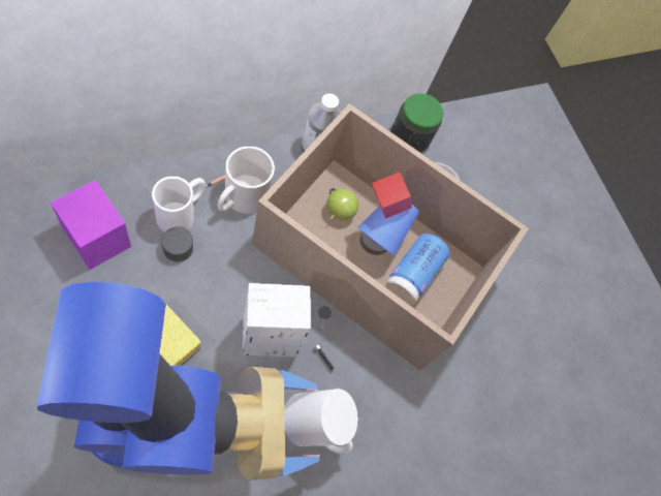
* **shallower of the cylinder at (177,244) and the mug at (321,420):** The mug
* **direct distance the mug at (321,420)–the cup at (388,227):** 36.1 cm
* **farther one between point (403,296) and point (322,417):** Point (403,296)
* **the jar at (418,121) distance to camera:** 124.4 cm
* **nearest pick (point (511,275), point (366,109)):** Point (511,275)
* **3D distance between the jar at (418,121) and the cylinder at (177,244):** 51.6 cm
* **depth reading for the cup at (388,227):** 112.5 cm
